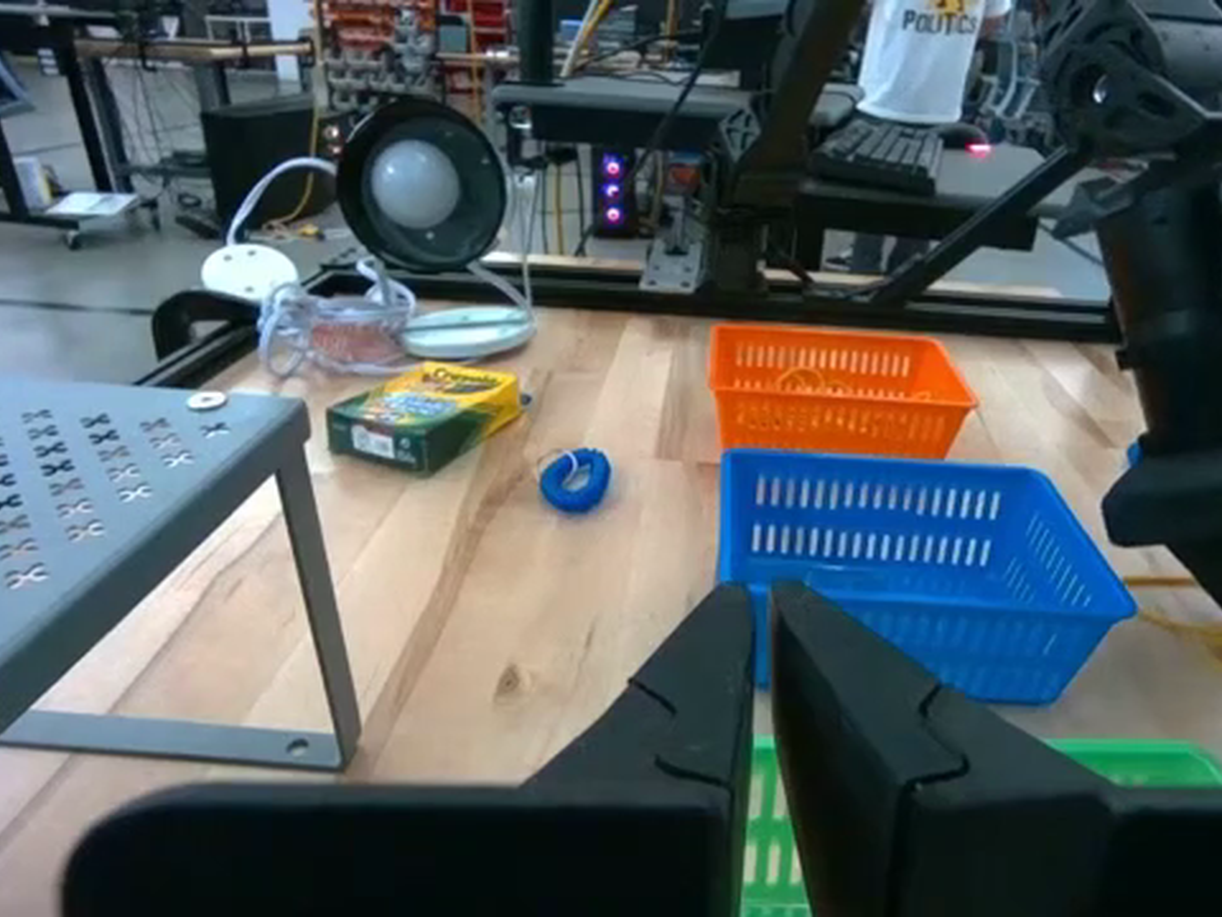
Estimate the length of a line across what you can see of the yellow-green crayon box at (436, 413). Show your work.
True size ≈ 11.0 cm
Opposite edges: (351, 452), (516, 377)
Size in pixels = √((516 - 351)² + (452 - 377)²) = 181 px
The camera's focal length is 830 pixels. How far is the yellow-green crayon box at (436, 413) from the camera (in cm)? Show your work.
Depth = focal length · true size / size in pixels = 830 · 11.0 / 181 = 50.4 cm
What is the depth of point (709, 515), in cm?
44.6
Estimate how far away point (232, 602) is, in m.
0.360
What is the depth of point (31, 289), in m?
3.183
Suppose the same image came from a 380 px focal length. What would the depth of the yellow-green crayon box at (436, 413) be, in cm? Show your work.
Depth = focal length · true size / size in pixels = 380 · 11.0 / 181 = 23.1 cm
